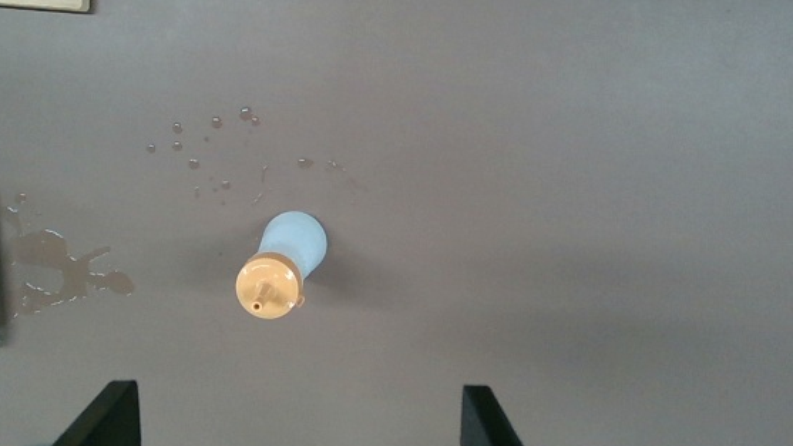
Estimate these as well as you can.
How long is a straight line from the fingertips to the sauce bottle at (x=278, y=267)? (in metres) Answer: Approximately 0.291 metres
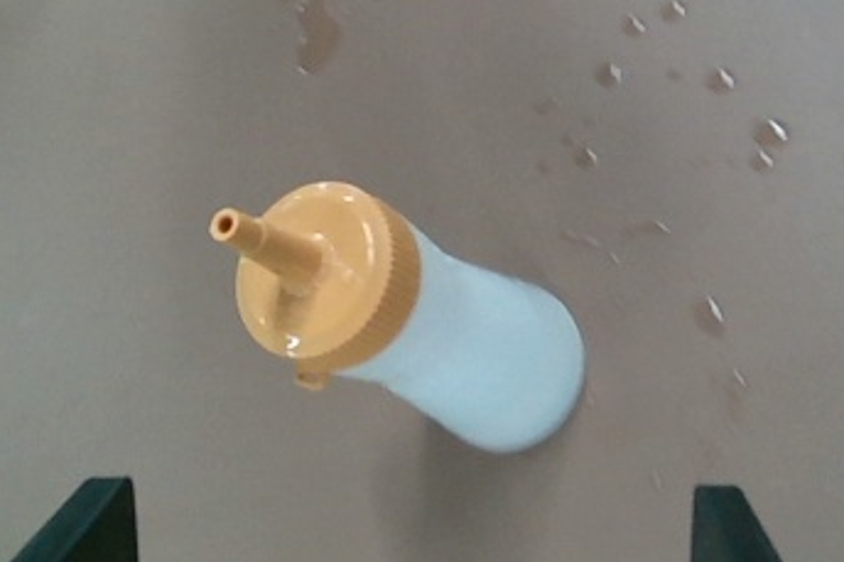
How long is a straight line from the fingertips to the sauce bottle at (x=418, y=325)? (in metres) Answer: Approximately 0.117 metres
